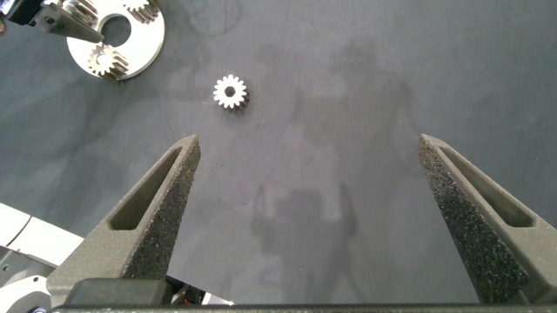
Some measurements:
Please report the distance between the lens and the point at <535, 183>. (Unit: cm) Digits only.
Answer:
35.2
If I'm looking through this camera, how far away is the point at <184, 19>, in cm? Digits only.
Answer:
39.7
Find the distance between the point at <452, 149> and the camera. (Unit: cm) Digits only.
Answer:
11.0
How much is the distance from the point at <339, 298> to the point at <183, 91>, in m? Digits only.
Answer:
0.342
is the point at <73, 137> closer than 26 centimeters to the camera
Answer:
nope
